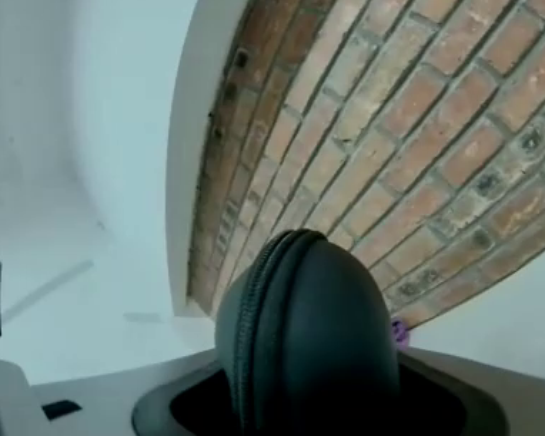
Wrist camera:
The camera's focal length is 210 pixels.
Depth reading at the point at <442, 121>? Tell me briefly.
23.7 cm or so.
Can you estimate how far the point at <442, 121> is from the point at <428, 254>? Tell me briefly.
Roughly 22.0 cm.
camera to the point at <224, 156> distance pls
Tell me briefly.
Around 55.0 cm.
